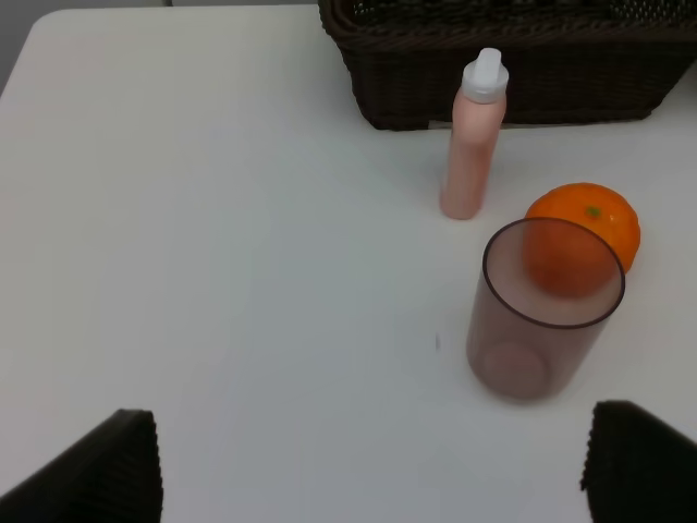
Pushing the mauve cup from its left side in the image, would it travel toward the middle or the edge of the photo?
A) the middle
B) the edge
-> B
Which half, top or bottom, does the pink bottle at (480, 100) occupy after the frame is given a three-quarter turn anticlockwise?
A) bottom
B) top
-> A
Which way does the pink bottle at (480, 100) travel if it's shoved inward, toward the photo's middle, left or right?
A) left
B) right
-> A
